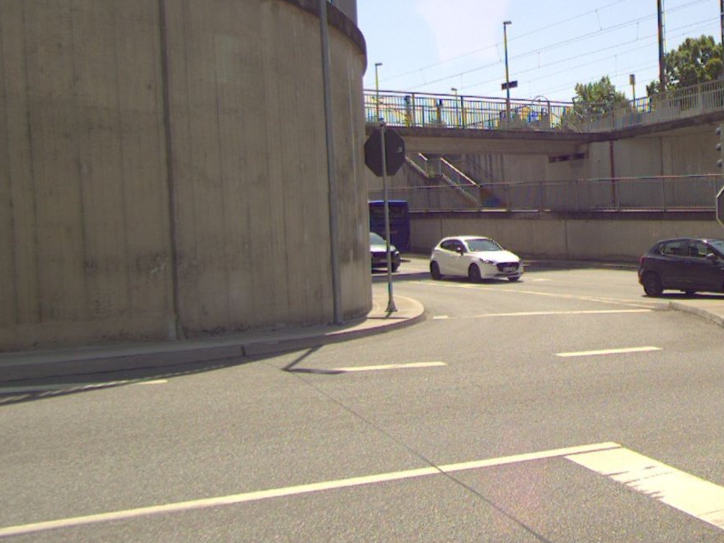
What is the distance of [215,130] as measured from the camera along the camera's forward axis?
11.4 metres

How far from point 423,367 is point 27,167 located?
4.74m

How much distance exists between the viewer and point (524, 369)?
8516 millimetres

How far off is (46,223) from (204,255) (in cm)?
207

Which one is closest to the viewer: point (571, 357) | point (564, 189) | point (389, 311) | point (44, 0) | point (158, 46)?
point (571, 357)

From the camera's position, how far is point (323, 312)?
1383 centimetres

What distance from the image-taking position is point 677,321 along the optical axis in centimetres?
1216

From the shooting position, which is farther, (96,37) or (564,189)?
(564,189)

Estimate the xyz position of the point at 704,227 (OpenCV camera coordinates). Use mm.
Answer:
(12724, -1556, 28973)

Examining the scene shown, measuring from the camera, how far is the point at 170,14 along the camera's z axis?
1086 centimetres

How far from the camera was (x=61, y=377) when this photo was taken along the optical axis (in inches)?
328

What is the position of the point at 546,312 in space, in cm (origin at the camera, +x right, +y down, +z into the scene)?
(330, 72, 1441)

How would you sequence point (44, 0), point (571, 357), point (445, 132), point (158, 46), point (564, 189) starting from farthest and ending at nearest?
1. point (564, 189)
2. point (445, 132)
3. point (158, 46)
4. point (44, 0)
5. point (571, 357)

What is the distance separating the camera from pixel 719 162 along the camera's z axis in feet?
47.1

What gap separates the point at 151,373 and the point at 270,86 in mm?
5362

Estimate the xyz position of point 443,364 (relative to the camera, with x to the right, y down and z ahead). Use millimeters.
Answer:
(870, 949, 8717)

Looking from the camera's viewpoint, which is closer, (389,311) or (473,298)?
(389,311)

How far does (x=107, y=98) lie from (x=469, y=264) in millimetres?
17733

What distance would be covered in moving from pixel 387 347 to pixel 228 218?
3015mm

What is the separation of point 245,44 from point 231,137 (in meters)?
1.34

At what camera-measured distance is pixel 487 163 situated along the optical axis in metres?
46.2

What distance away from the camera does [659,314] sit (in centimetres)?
1341

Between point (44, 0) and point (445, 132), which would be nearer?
point (44, 0)
